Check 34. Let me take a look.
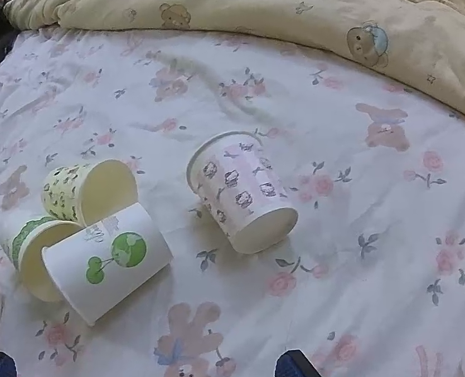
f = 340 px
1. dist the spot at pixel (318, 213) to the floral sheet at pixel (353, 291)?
Looks like 0.069 metres.
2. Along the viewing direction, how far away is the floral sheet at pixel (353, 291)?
Approximately 0.223 metres.
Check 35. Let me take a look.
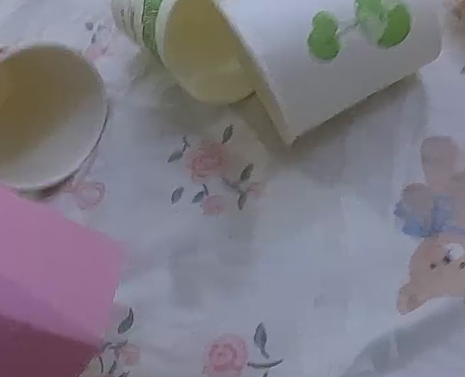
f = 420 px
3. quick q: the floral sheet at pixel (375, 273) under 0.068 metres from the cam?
No.
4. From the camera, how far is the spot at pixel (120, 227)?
It's roughly 0.213 metres from the lens.
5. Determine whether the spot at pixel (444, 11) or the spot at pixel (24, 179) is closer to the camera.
The spot at pixel (444, 11) is closest.
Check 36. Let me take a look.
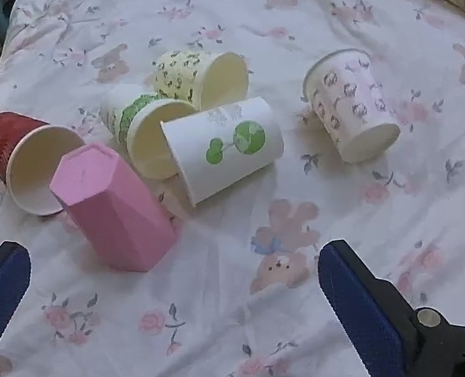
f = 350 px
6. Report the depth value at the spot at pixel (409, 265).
Estimated at 0.223 metres.
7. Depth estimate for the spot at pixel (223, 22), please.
Maybe 0.406 metres.
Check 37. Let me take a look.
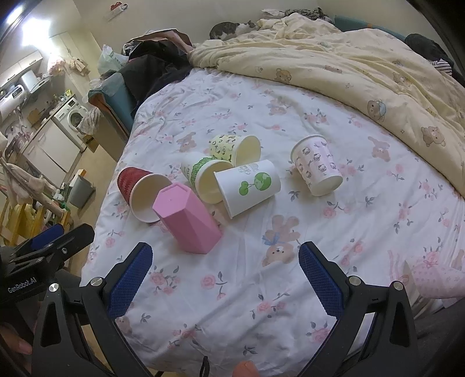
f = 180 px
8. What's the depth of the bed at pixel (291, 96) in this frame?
Looks like 0.394 metres.
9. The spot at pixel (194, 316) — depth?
Depth: 0.188 metres.
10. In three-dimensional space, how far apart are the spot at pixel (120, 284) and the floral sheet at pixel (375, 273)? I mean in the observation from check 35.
Just about 0.122 metres.
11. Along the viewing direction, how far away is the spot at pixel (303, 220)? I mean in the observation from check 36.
Estimated at 0.265 metres.
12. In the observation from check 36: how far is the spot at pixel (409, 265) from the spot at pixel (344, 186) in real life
Straight line: 0.084 metres.
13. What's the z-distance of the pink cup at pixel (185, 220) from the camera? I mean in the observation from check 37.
Estimated at 0.198 metres.
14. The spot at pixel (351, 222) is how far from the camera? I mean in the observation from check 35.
It's 0.171 metres away.
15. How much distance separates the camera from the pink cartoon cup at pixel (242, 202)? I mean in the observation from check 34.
Depth: 0.229 metres.
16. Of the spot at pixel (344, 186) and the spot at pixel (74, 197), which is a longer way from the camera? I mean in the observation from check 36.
I think the spot at pixel (344, 186).
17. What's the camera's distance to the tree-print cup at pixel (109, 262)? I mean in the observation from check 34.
I'd say 0.215 metres.
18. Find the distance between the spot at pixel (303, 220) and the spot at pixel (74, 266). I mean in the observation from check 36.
approx 0.193 metres
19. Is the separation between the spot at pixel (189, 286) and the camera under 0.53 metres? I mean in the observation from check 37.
Yes.
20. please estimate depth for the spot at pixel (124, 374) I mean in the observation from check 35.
Roughly 0.176 metres.
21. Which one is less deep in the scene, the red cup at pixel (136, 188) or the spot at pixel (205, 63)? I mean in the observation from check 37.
The red cup at pixel (136, 188) is nearer.
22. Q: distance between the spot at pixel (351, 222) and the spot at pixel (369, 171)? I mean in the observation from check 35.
It comes to 0.024 metres.
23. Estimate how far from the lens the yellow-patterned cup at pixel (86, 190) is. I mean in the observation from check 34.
It's 0.259 metres away.
